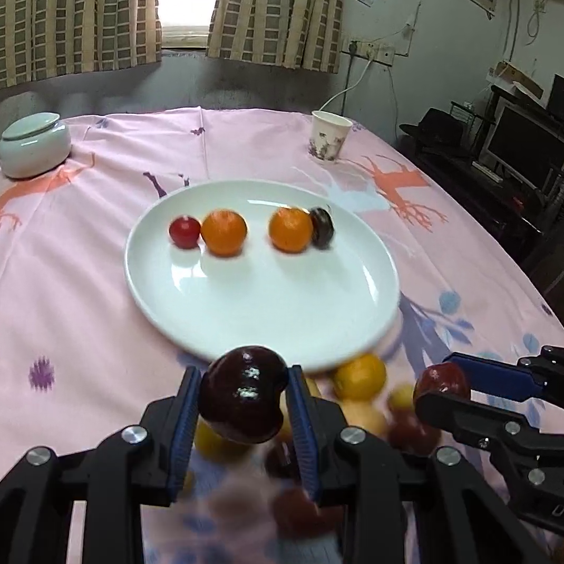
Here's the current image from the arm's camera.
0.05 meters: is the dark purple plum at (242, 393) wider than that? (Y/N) N.
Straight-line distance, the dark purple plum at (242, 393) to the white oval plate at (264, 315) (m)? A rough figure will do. Around 0.17 meters, point to point.
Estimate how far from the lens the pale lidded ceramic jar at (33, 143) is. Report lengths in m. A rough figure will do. Roughly 0.40 meters.
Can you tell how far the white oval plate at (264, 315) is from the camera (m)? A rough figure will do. 0.27 meters or so.
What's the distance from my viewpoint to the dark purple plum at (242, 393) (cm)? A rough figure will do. It's about 10 centimeters away.
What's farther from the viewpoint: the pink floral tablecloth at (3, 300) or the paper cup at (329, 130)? The more distant is the paper cup.
